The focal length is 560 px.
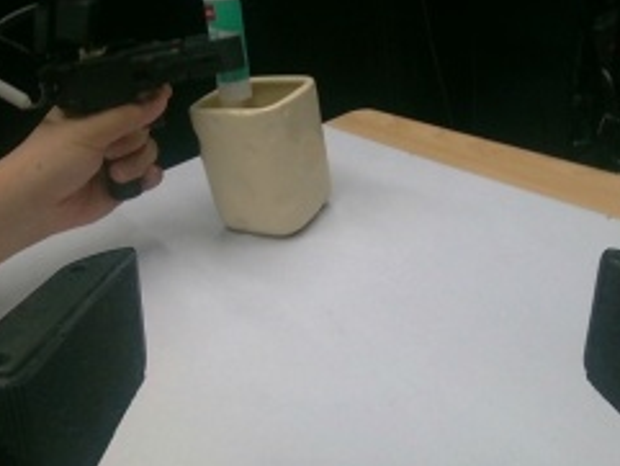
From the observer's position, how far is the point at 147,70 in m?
0.37

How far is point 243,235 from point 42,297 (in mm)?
384

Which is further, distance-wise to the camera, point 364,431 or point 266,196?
point 266,196

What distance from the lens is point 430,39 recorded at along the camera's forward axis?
1.49 metres

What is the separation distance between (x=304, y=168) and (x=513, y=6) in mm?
1391

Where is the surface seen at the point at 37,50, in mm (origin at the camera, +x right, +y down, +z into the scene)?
(-180, -120, 366)

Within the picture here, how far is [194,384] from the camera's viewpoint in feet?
1.06

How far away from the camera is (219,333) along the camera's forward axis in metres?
0.36

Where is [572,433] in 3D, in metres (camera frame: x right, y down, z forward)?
(0.122, 0.093, 0.258)

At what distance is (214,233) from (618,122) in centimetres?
175.9

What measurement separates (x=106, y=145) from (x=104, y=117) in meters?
0.02

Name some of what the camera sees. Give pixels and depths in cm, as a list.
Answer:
- glue stick (222, 16): 38.7 cm
- cup (263, 171): 41.7 cm

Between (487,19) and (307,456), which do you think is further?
(487,19)

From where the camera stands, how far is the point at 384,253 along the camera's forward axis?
1.343 ft

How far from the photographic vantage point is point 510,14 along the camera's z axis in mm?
1572

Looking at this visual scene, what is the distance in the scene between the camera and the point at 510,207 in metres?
0.44

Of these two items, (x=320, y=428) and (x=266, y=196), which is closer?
(x=320, y=428)

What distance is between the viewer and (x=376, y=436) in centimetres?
27.4
